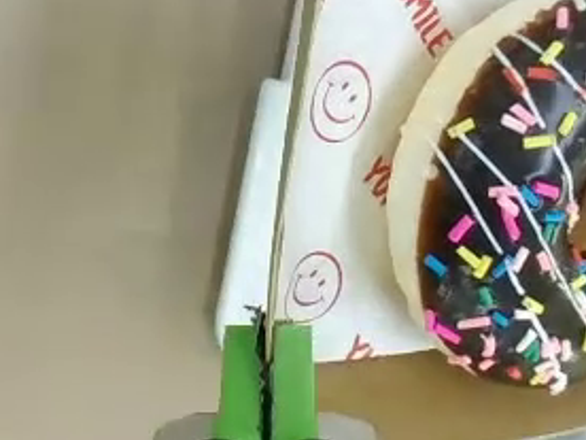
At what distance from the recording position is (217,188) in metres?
0.447

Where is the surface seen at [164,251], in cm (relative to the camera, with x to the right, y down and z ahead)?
(-7.5, 1.9, 44.4)

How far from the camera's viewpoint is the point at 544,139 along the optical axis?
16.0 cm

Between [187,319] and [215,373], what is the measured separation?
0.144ft

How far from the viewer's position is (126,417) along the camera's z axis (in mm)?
465

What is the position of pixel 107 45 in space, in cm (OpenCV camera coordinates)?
(-9.9, -9.2, 39.4)

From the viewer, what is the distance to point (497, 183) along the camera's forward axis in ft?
0.535

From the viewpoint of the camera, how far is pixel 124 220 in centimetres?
42.8

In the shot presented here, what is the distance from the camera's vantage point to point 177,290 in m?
0.455

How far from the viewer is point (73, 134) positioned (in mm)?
401

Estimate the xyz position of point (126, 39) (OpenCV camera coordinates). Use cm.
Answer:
(-8.9, -9.6, 39.8)

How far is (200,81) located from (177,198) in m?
0.068

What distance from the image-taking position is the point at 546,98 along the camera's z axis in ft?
0.520

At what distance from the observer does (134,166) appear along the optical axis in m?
0.421
